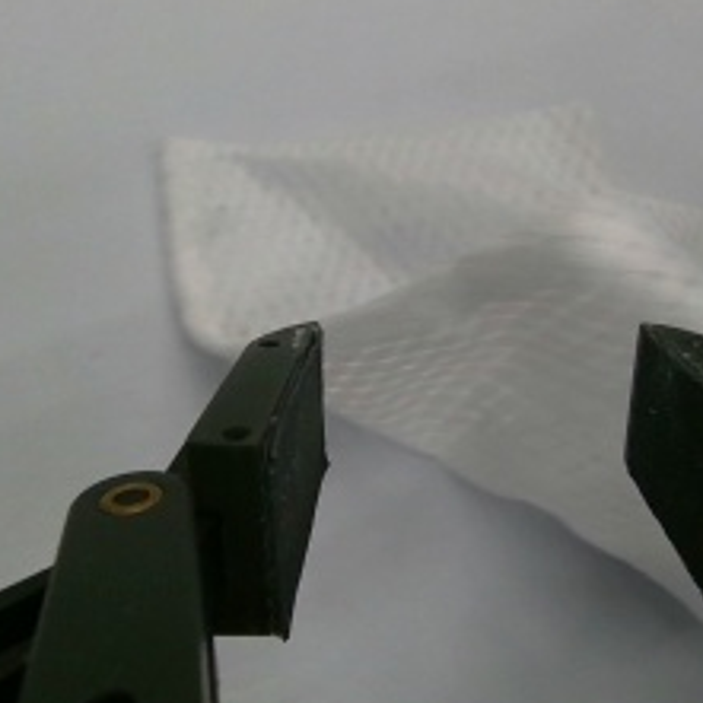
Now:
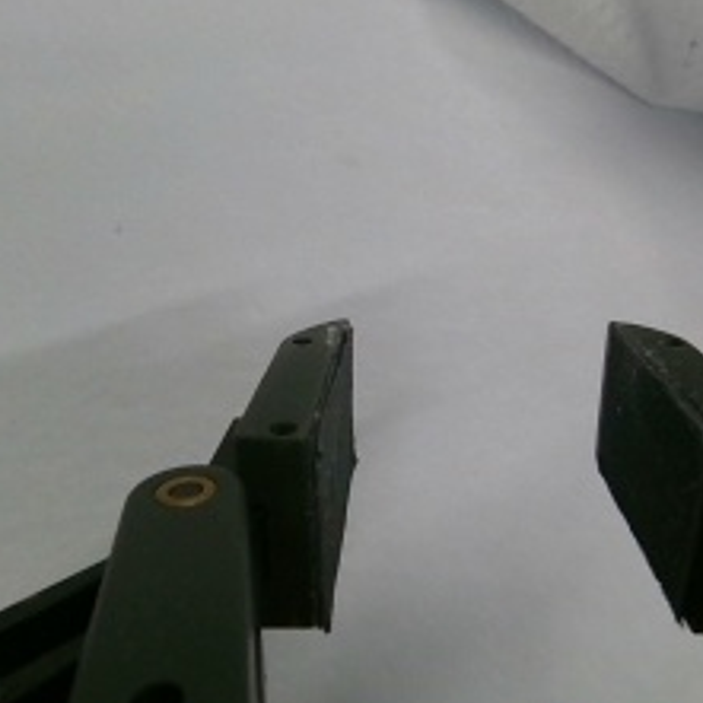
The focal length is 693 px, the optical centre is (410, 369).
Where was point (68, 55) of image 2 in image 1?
[59, 215]
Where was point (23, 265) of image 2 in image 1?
[28, 387]
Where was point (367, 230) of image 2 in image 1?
hidden
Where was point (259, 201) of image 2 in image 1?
[214, 318]
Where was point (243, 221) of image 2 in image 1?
[201, 335]
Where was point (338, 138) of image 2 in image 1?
[280, 258]
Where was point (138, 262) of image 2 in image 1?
[117, 376]
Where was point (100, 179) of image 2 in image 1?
[86, 313]
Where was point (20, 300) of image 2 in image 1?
[26, 415]
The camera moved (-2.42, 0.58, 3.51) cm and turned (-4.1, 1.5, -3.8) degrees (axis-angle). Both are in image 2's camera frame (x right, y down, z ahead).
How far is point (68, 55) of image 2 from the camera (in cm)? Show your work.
Same point in image 1: (59, 215)
Lens distortion: small
Without the rotation = (59, 215) rotated by (4.1, -1.5, 3.8) degrees = (42, 135)
Disparity in y = 135 - 55 = 80 px
Pixels from centre = 135 - 369 = -234 px
Depth = (focal length * move down - pixels from centre * move ahead) / disparity = (693 * 0.58 - (-234) * 3.51) / 80 = (401.94 - (-821.34)) / 80 = 1223.28 / 80 = 15.3 cm
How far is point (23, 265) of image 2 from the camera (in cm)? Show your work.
Same point in image 1: (28, 387)
Lens distortion: small
Without the rotation = (28, 387) rotated by (4.1, -1.5, 3.8) degrees = (4, 311)
Disparity in y = 311 - 265 = 46 px
Pixels from centre = 311 - 369 = -58 px
Depth = (focal length * move down - pixels from centre * move ahead) / disparity = (693 * 0.58 - (-58) * 3.51) / 46 = (401.94 - (-203.58)) / 46 = 605.52 / 46 = 13.2 cm
